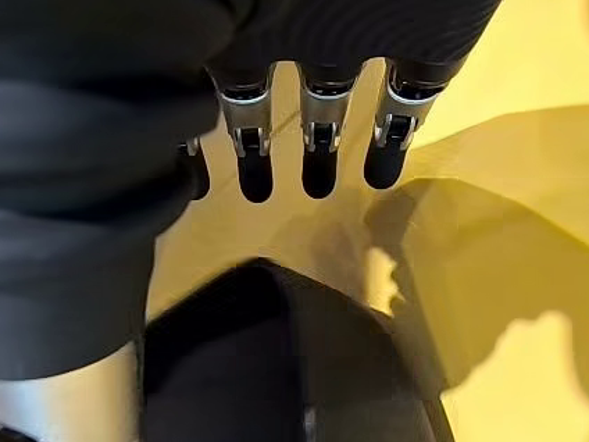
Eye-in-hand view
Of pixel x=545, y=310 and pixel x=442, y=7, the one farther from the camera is pixel x=545, y=310.
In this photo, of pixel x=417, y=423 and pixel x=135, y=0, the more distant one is pixel x=417, y=423.
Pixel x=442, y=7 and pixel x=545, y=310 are 13.4 cm apart.
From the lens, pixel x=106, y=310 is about 6.6 cm away.
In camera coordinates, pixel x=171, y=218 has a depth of 6.6 cm.
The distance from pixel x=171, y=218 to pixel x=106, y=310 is 1.7 cm.
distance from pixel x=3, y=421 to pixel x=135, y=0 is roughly 7.0 cm
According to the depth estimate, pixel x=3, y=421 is 7.3 cm from the camera.
